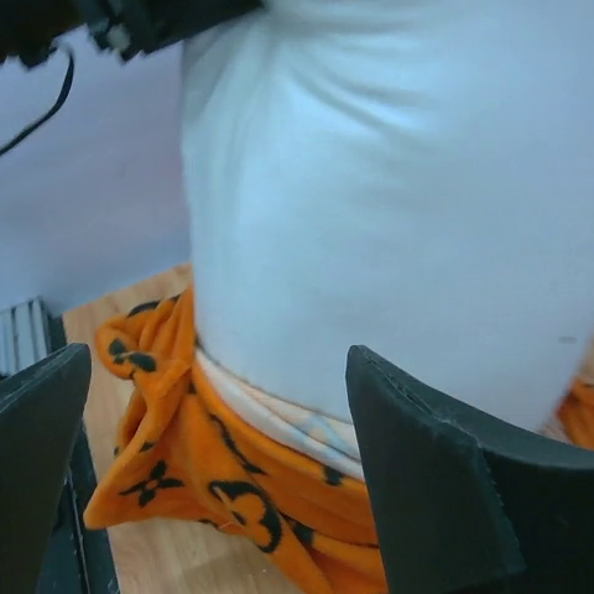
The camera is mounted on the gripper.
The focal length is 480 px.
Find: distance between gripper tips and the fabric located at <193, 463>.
Roughly 8.3 in.
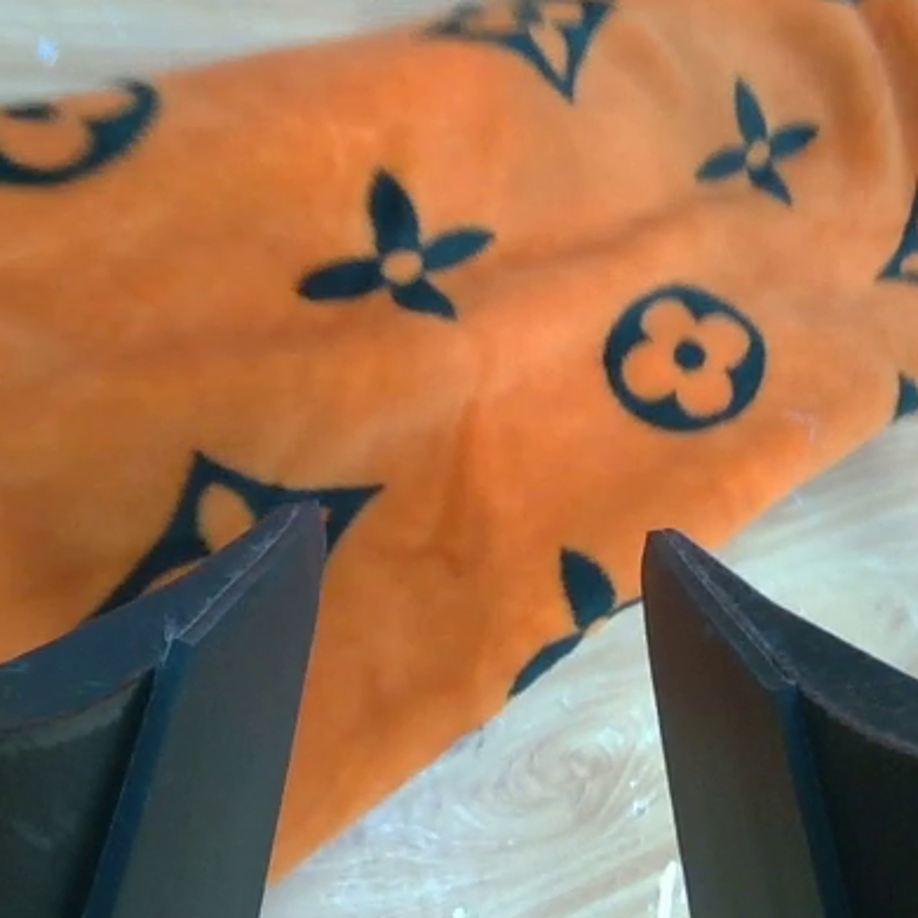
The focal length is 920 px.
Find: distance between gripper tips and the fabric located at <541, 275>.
Roughly 5.9 in.
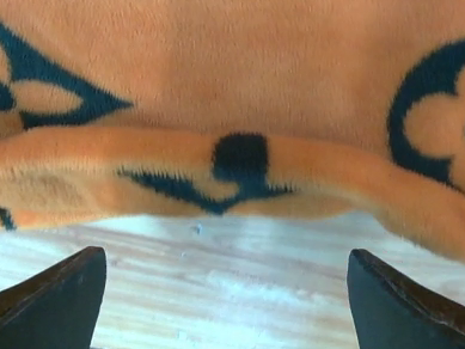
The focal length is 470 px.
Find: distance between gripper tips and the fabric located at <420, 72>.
Roughly 3.2 in.
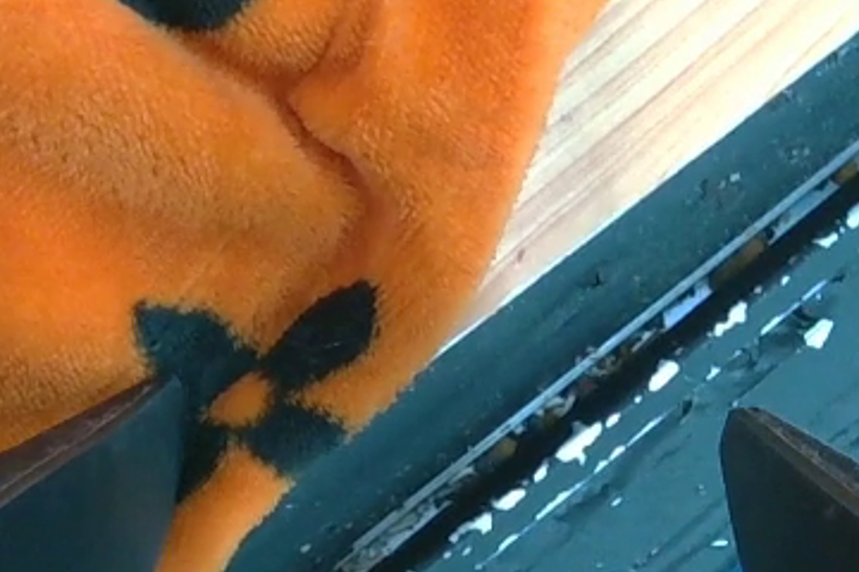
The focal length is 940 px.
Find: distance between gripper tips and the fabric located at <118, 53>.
Roughly 2.8 in.
